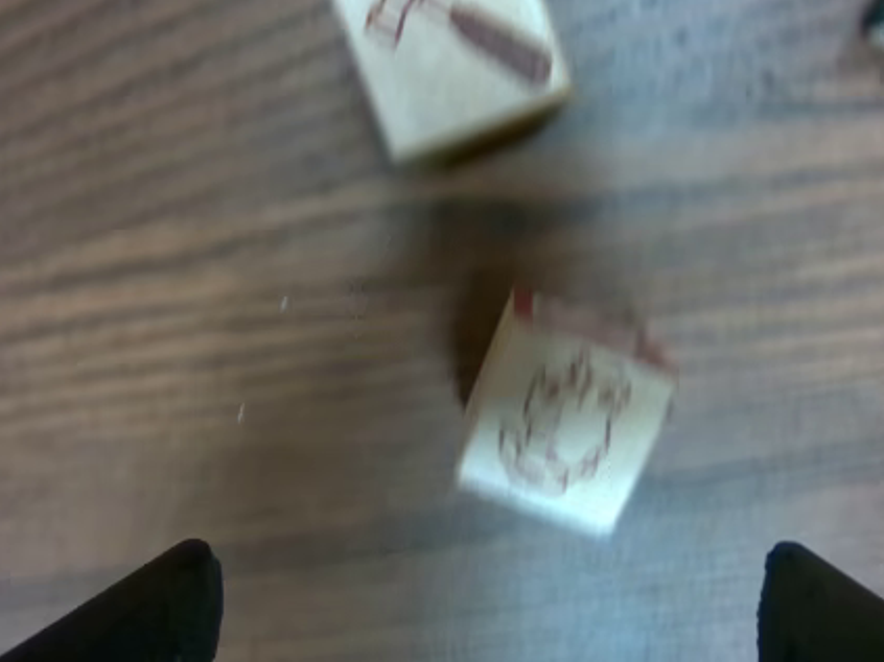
**Estimate the straight-line distance from the gripper tips to the red-line drawing at (x=490, y=42).**
Approximately 7.7 centimetres

**Estimate the straight-line distance from the gripper tips to the pretzel block at (x=448, y=26).**
Approximately 7.9 centimetres

